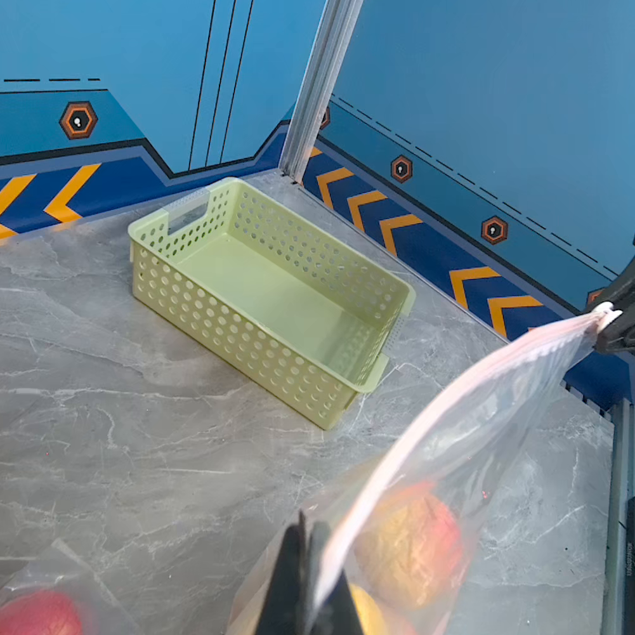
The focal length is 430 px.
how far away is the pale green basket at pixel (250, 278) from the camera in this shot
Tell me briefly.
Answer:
The distance between the lens and the pale green basket at pixel (250, 278) is 0.586 m.
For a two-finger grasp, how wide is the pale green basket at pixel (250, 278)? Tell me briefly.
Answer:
The breadth of the pale green basket at pixel (250, 278) is about 0.299 m.
